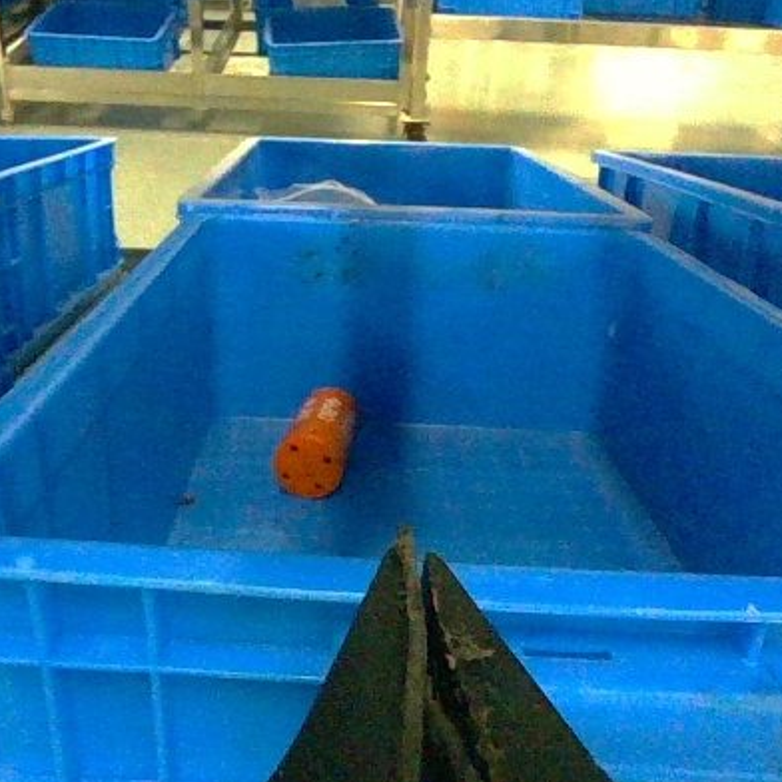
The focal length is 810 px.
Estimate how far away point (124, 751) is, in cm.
20.1
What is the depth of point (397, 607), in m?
0.085
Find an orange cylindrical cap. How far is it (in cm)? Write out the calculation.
Position in the image: (318, 439)
Edge pixels: (287, 435), (349, 449)
Span in the image = √((349 − 287)² + (449 − 435)²) = 64 px
True span ≈ 4.1 cm
Distance = focal length × true span ÷ span in the image = 810 × 4.1 ÷ 64 = 51.9 cm
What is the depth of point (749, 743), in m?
0.173
